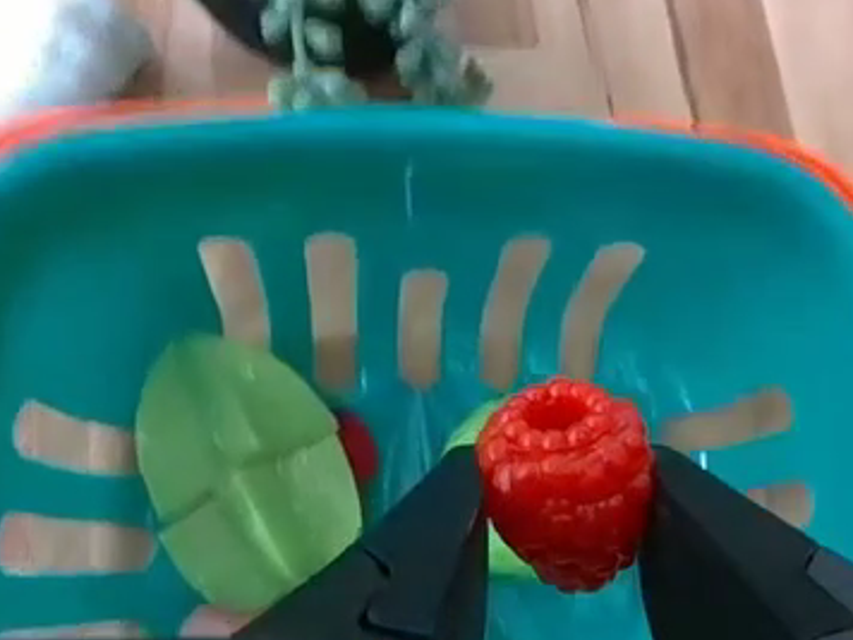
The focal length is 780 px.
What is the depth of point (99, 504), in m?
0.21
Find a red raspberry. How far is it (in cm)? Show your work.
Pixel: (566, 482)
Edge pixels: (533, 387), (608, 581)
Size in pixels = √((608 − 533)² + (581 − 387)²) = 208 px
Actual size ≈ 2.6 cm
Distance = focal length × actual size / size in pixels = 780 × 2.6 / 208 = 9.8 cm
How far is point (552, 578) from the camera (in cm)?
10.1
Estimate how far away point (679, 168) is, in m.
0.18
